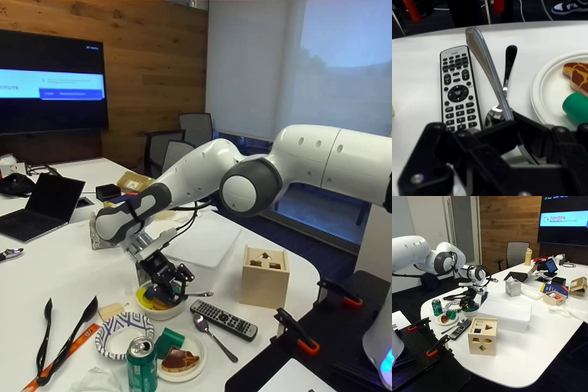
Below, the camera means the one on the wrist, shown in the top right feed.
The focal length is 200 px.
Quick one: depth of point (545, 179) (centimeters)? Answer in a sentence.
Looking through the camera, point (545, 179) is about 8.6 centimeters away.
Quick one: depth of point (510, 58) (centimeters)? Answer in a sentence.
Looking through the camera, point (510, 58) is about 32.0 centimeters away.
Quick one: depth of point (544, 43) (centimeters)? Answer in a sentence.
Looking through the camera, point (544, 43) is about 33.0 centimeters away.
Quick one: depth of point (481, 119) (centimeters)? Answer in a sentence.
Looking through the camera, point (481, 119) is about 23.9 centimeters away.
Quick one: depth of point (426, 68) (centimeters)? Answer in a sentence.
Looking through the camera, point (426, 68) is about 33.6 centimeters away.
Quick one: depth of point (555, 119) (centimeters)? Answer in a sentence.
Looking through the camera, point (555, 119) is about 24.4 centimeters away.
How far back from the lens is point (441, 176) (centimeters)? Answer in a sentence.
Looking through the camera, point (441, 176) is about 8.3 centimeters away.
